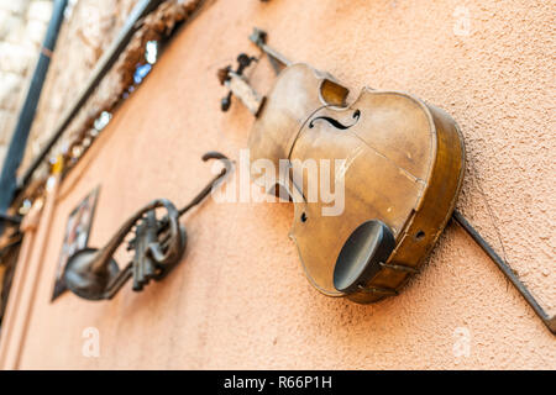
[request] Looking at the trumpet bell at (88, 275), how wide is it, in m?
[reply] 0.101 m.
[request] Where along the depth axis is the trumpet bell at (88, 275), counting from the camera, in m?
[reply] 1.541 m.
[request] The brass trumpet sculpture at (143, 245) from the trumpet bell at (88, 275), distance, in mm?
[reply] 206 mm.
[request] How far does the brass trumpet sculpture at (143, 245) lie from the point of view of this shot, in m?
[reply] 1.404 m.
